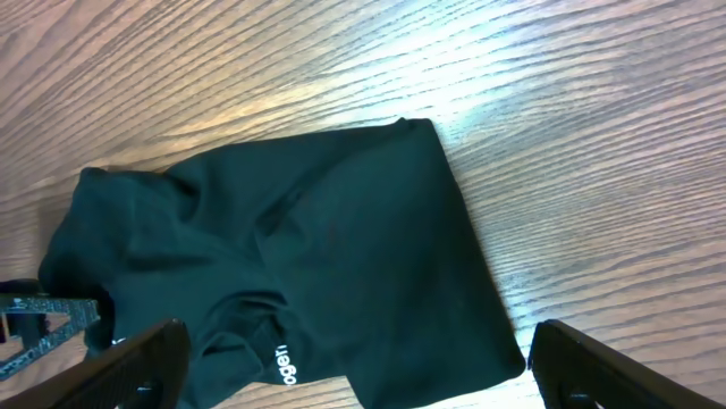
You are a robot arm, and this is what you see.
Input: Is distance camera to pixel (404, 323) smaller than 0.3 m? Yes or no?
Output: yes
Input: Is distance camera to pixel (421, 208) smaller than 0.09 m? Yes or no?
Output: no
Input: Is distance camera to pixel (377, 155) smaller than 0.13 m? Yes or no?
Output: no
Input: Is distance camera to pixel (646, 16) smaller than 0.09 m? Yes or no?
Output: no
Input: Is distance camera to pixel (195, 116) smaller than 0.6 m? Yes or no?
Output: yes
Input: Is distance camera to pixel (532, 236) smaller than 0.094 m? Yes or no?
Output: no
